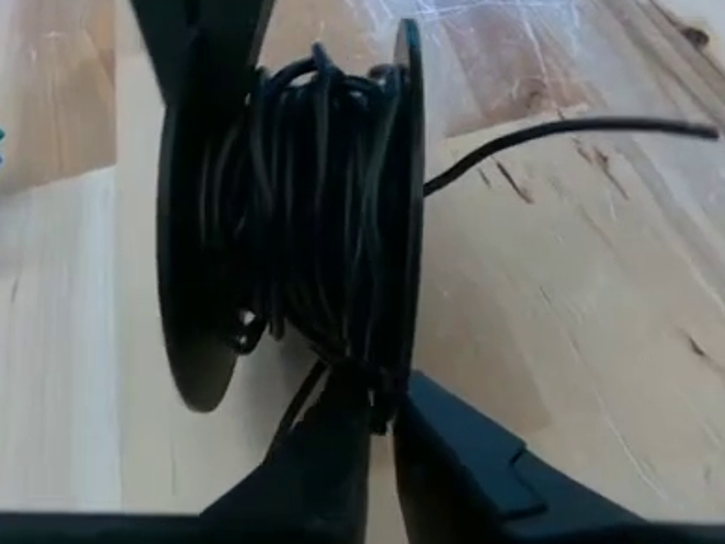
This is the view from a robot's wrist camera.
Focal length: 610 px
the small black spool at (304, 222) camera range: 9 centimeters
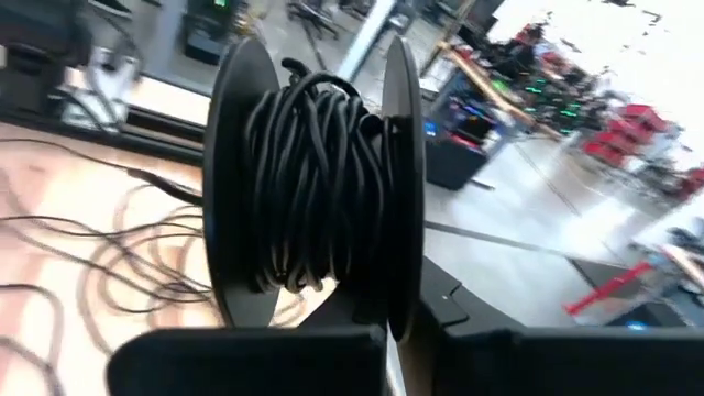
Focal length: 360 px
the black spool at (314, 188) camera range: 9 centimeters
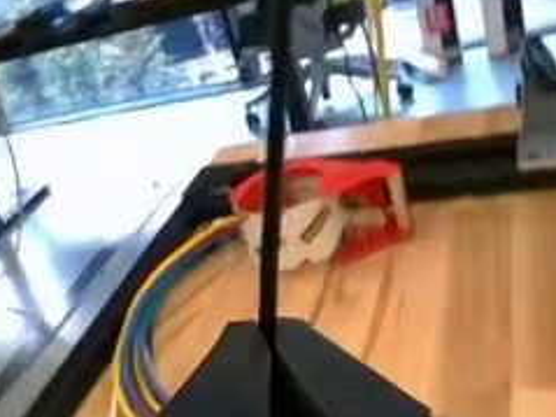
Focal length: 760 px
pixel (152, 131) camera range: 359 centimeters
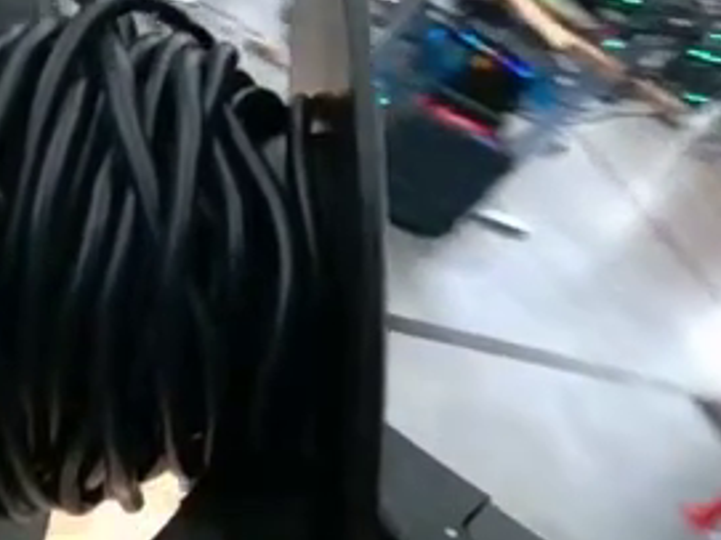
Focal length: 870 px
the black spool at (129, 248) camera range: 8 centimeters
